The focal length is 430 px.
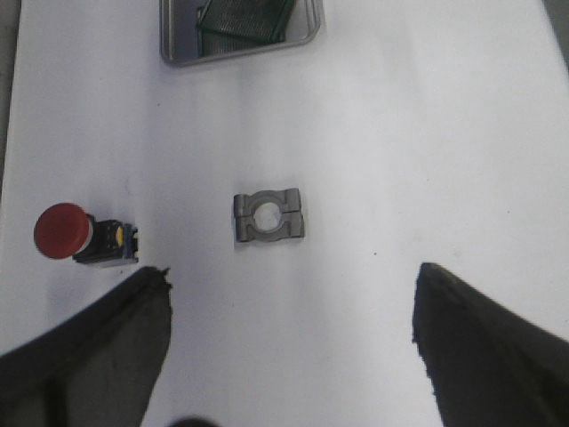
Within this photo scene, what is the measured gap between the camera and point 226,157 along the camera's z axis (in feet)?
1.200

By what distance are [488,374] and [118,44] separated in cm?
43.0

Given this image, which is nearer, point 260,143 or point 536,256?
point 536,256

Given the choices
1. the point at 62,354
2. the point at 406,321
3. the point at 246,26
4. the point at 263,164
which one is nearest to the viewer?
the point at 62,354

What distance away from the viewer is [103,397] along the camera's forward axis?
8.1 cm

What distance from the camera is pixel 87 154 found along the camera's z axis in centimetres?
39.0

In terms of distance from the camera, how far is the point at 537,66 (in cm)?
34.1

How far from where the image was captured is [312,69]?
37.5cm

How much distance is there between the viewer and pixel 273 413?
30.4 centimetres

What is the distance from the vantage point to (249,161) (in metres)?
0.361

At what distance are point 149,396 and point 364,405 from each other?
9.16 inches

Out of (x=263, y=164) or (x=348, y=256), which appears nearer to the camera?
(x=348, y=256)

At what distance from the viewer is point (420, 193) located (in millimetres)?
328

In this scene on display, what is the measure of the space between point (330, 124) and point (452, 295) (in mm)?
274

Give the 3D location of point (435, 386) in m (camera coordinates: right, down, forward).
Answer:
(0.034, 0.044, 0.101)

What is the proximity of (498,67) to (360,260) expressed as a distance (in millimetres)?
188

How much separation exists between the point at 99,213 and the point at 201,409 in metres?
0.179

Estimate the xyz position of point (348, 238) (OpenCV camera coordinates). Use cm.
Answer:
(4.7, 3.4, 32.8)

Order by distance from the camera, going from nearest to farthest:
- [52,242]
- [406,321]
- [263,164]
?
[52,242], [406,321], [263,164]

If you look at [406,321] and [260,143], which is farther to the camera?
[260,143]

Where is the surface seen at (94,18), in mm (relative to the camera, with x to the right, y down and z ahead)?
(-188, -173, 435)

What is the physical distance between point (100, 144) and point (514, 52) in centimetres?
35.5

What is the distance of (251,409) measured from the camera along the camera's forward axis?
0.308 meters
